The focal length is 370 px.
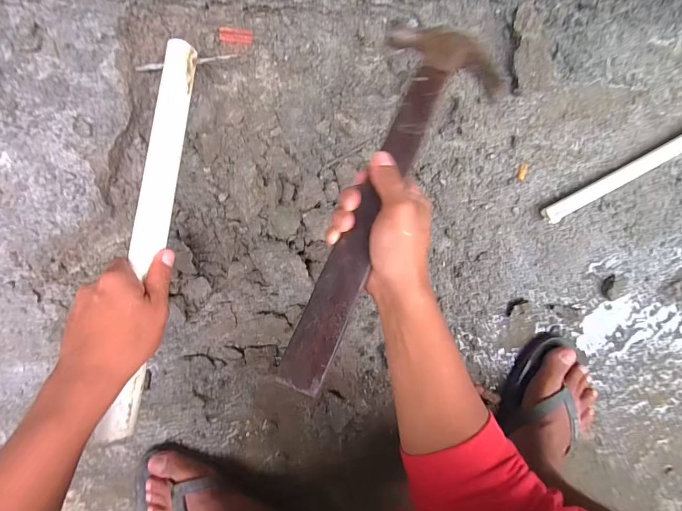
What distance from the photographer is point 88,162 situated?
441 mm

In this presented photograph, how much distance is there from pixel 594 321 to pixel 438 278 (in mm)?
238

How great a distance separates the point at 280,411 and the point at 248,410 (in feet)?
0.146

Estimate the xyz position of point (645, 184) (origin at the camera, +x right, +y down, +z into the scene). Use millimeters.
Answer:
(428, -99, 517)

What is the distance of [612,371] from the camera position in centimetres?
53.7

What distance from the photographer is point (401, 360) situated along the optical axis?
0.315m

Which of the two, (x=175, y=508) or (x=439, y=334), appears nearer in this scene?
(x=439, y=334)

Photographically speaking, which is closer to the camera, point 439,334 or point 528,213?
point 439,334

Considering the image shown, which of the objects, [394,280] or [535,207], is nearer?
[394,280]

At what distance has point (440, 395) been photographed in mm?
302

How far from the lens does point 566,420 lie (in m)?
0.494

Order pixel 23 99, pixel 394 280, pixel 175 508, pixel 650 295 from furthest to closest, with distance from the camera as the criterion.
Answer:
pixel 650 295 > pixel 175 508 > pixel 23 99 > pixel 394 280

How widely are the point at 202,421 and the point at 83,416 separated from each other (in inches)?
10.71

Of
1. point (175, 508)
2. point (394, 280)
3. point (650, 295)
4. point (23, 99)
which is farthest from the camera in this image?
point (650, 295)

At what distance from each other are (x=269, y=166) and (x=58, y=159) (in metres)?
0.246

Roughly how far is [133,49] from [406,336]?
1.540 feet

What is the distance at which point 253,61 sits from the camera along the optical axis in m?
0.477

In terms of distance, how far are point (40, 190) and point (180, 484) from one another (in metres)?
0.415

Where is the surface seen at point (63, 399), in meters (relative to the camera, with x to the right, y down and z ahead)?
(-0.201, 0.105, 0.268)

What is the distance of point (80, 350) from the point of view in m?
0.289

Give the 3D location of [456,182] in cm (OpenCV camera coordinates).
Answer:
(15.8, -10.0, 50.5)

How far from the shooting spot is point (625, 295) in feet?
1.739

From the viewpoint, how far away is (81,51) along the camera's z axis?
0.424 metres
